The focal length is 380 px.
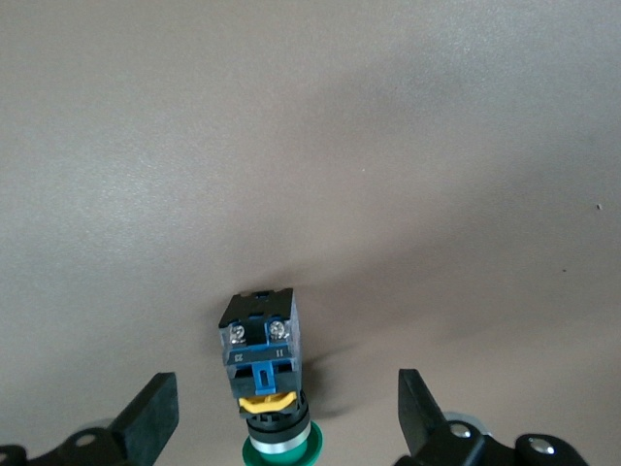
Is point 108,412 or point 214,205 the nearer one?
point 214,205

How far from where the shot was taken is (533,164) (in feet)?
0.556

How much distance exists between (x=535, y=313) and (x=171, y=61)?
0.205 meters

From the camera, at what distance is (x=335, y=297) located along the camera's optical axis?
0.182 metres

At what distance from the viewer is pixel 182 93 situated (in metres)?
0.160

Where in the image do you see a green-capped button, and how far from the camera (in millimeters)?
(265,364), 146 millimeters

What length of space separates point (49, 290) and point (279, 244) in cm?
11.3

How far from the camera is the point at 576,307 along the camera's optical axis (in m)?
0.185

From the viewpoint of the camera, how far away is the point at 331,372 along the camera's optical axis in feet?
0.626

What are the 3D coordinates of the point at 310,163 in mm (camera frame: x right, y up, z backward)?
(-2, 33, -167)

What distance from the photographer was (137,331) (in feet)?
0.603

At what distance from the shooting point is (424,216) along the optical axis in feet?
0.570

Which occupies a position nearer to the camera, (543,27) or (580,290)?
(543,27)

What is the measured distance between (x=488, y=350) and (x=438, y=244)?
0.209 ft

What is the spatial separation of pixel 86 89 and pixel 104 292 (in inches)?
3.61

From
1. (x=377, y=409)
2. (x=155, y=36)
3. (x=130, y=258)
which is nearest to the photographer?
(x=155, y=36)

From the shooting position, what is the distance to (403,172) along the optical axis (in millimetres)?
169

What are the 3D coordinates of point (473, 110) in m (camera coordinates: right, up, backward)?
(0.070, 0.056, -0.164)
